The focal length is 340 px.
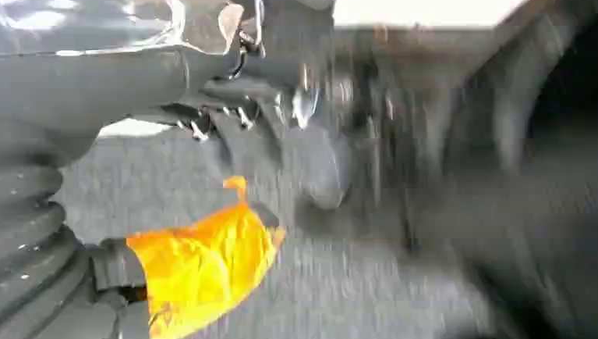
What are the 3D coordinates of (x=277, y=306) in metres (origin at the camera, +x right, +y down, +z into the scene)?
(-0.055, 0.343, 0.839)

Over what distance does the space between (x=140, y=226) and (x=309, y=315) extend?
483mm

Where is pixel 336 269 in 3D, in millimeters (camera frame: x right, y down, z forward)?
(92, 247, 827)

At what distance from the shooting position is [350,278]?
82.5 centimetres

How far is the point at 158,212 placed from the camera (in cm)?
85.1

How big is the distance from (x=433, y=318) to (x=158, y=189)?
29.70 inches

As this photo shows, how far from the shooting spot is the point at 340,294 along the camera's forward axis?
828mm

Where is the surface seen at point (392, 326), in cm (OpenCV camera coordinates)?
(22.9, 38.3, 81.9)

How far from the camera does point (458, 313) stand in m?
0.81

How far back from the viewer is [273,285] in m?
0.84

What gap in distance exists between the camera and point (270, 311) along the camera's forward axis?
839mm

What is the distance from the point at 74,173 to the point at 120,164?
0.426 feet

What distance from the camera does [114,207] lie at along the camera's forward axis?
848 millimetres

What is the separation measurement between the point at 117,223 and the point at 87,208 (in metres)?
0.09

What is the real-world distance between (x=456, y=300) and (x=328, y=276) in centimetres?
31.2

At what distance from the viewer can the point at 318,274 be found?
2.726 ft

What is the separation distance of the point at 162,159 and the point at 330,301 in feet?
1.82

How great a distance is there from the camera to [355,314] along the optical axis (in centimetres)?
82.6
